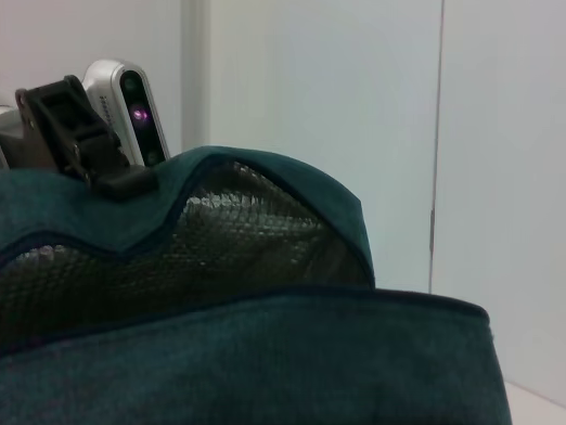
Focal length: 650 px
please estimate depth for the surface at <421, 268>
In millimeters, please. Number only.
683
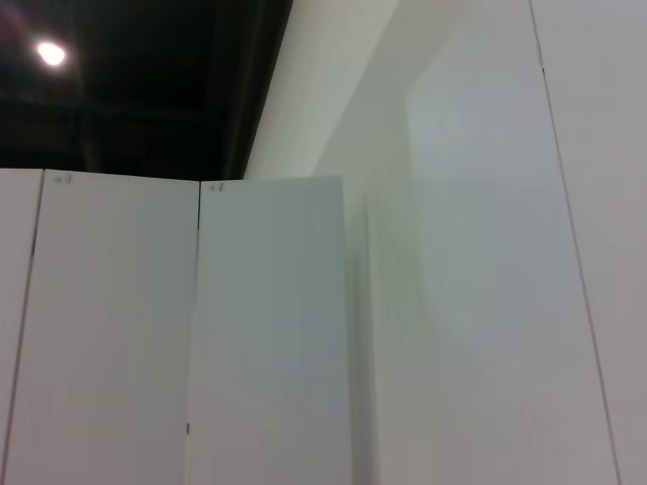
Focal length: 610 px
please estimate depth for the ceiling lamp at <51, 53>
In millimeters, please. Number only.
3758
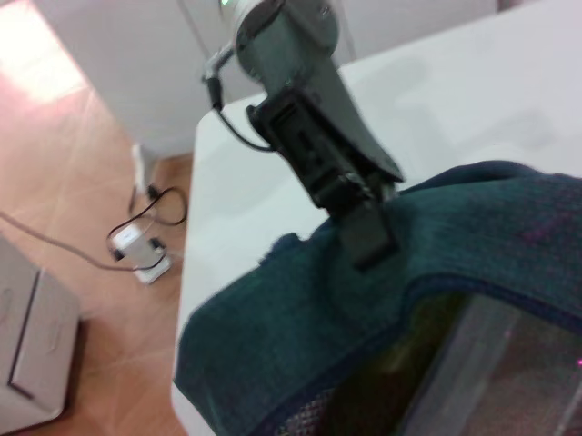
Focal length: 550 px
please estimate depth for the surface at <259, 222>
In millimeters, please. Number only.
552
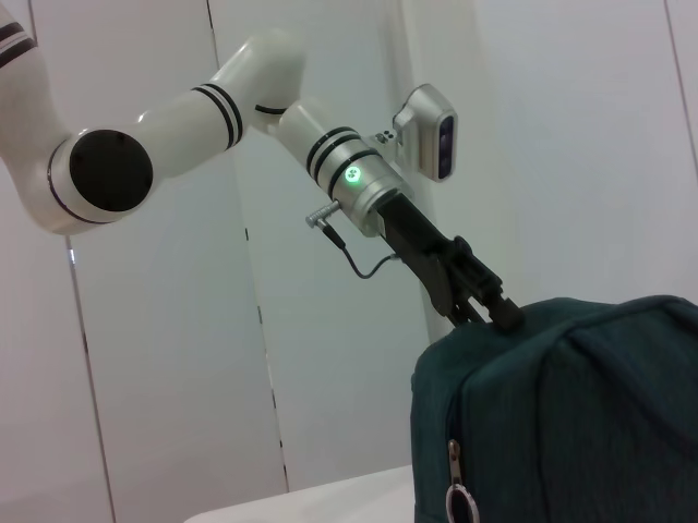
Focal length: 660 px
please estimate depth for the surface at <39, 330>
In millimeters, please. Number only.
1439
